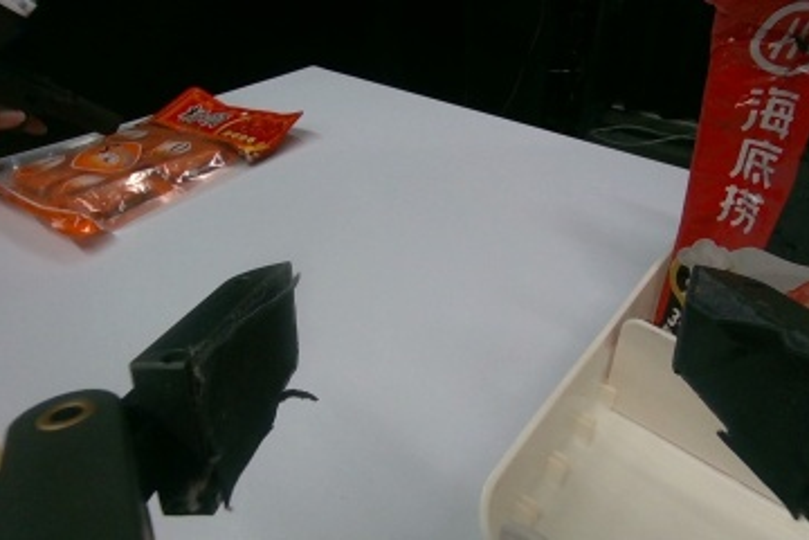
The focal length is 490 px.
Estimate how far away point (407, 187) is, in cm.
43.3
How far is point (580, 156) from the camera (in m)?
0.473
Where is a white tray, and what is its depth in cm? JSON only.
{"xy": [619, 469], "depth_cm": 21.7}
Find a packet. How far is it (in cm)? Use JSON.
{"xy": [93, 181], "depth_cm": 40.8}
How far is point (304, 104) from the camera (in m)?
0.604
